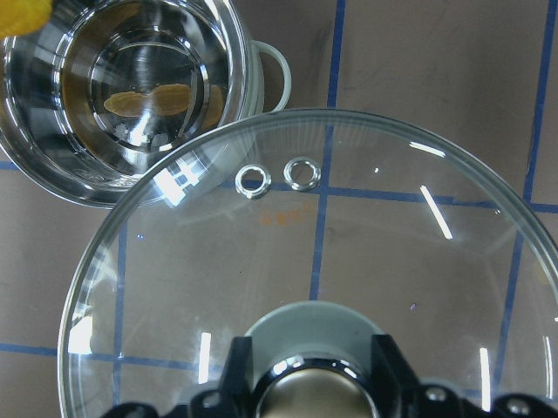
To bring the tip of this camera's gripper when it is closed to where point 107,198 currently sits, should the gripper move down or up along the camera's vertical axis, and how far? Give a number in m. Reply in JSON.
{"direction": "up", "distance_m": 0.067}

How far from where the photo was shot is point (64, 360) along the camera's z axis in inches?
7.98

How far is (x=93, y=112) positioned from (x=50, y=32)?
3.39 inches

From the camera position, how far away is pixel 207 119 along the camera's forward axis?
432 millimetres

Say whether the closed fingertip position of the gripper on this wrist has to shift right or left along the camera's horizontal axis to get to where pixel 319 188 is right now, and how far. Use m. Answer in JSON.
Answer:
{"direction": "right", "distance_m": 0.030}

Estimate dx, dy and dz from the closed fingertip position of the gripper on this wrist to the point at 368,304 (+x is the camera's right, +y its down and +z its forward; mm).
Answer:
(88, 55, 314)

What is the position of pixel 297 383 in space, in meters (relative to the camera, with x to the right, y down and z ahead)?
(0.004, 0.058, 0.132)

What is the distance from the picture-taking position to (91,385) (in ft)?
0.683

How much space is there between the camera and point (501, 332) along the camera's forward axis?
461 mm

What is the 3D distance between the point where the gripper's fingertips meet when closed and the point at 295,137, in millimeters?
114

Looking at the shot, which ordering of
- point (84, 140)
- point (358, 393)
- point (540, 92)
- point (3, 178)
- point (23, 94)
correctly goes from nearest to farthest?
point (358, 393) < point (23, 94) < point (84, 140) < point (540, 92) < point (3, 178)

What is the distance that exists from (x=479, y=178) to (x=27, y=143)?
37.9 centimetres

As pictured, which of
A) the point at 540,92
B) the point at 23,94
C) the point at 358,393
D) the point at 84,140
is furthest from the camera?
the point at 540,92

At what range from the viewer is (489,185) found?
19.8 cm

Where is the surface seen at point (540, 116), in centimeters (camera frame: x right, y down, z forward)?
(29.5, -10.4, 46.2)

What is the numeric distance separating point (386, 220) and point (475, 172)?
26.3cm

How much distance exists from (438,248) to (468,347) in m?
0.124

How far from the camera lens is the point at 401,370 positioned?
12.6cm

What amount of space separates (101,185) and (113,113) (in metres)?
0.109

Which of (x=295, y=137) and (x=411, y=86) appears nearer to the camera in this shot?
(x=295, y=137)

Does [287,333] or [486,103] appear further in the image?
[486,103]

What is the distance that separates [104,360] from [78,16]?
1.159 ft

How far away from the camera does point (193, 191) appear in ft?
0.773

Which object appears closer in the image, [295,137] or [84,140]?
[295,137]

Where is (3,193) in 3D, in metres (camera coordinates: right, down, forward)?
(-0.348, -0.016, 0.497)

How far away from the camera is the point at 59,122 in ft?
1.369

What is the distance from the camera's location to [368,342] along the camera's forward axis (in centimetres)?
14.8
